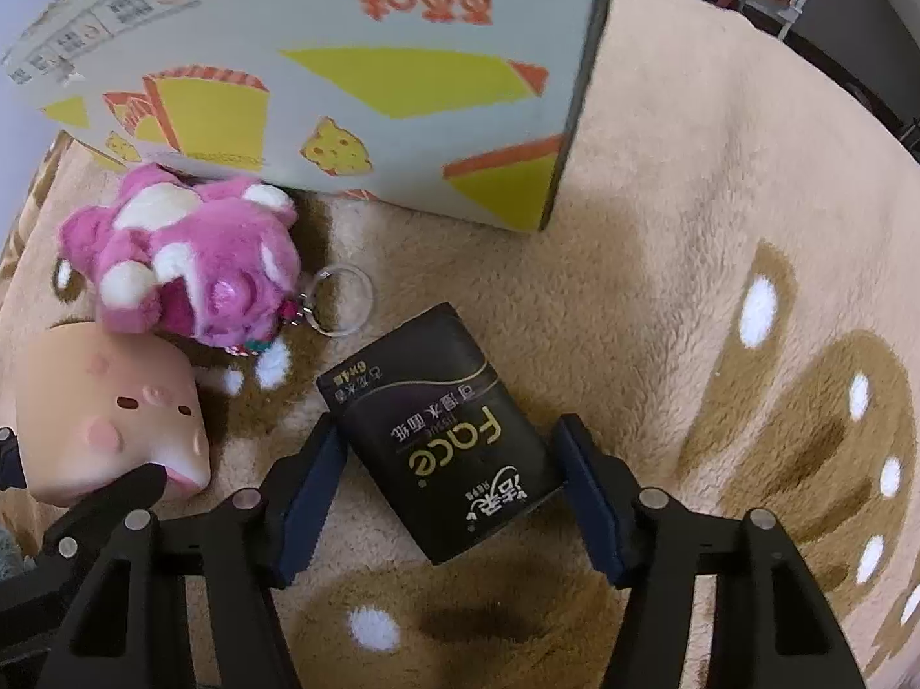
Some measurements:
Does the purple plush fall inside the left half of the frame?
yes

Suppose someone rolled the purple plush directly at the black tissue pack. Would it head toward the right or left of the photo?
right

Sorting by position in the frame with the highest in the image listed first, which of the purple plush or the black tissue pack comes first?
the purple plush

Would the purple plush have a bigger row number than the black tissue pack in an image array where row 0 is the top?
no

